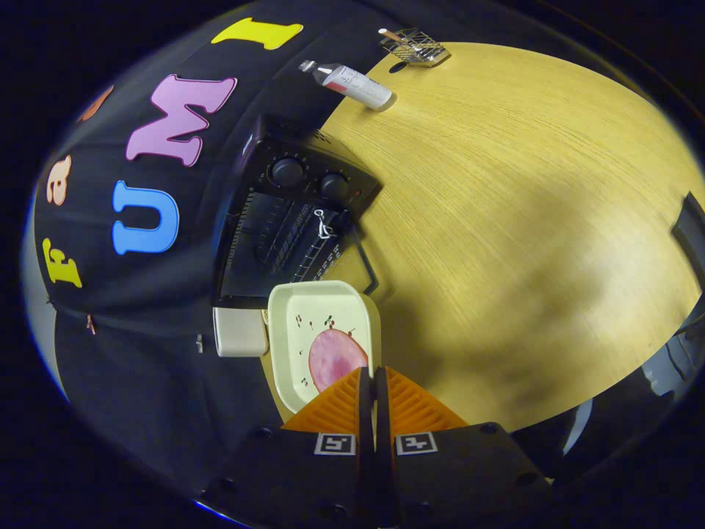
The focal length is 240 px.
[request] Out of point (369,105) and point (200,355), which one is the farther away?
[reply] point (200,355)
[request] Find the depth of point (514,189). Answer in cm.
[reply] 18.8 cm
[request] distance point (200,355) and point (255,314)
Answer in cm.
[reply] 38.1 cm
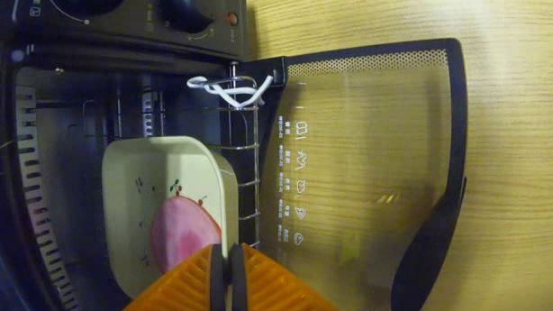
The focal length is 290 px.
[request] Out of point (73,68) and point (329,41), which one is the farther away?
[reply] point (329,41)
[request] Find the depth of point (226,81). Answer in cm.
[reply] 16.8 cm
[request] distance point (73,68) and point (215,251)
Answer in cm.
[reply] 12.3 cm
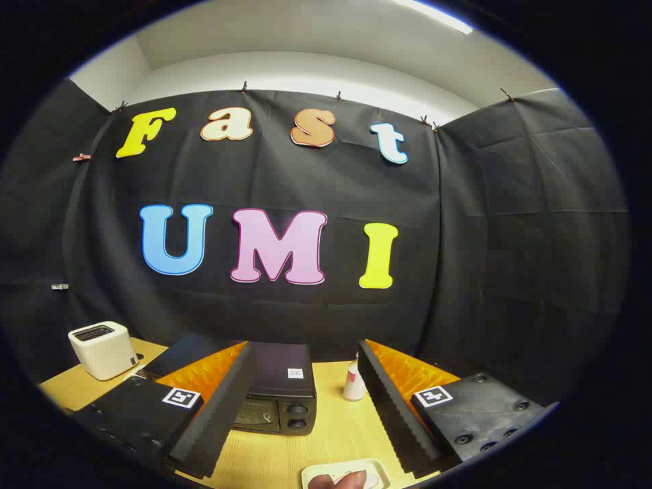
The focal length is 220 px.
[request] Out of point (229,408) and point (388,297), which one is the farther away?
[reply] point (388,297)
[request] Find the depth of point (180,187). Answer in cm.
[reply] 73.3 cm
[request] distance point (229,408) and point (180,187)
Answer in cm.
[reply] 92.7 cm
